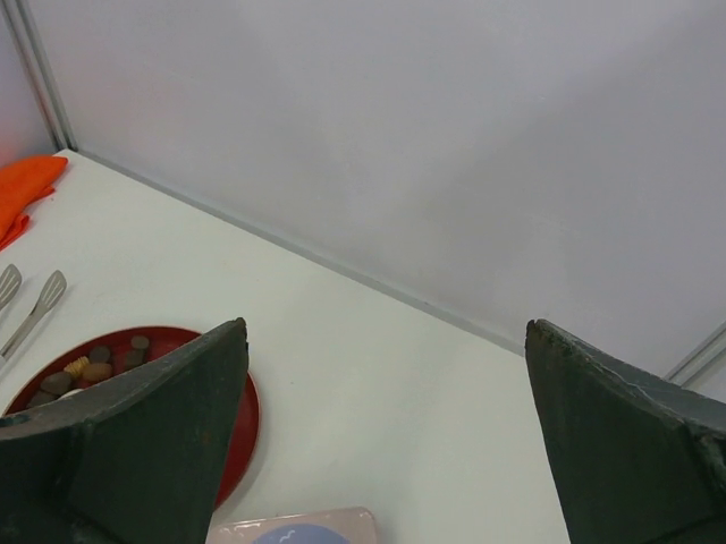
closer: the spot at (633, 224) or the spot at (243, 107) ... spot at (633, 224)
nearer the camera, the spot at (70, 222) or the spot at (335, 475) ... spot at (335, 475)
farthest of the spot at (163, 484) and the spot at (422, 40) ... spot at (422, 40)
the spot at (163, 484) ↔ the spot at (70, 222) distance (cm) ... 91.0
range to the spot at (305, 383) (cm) ... 71.2
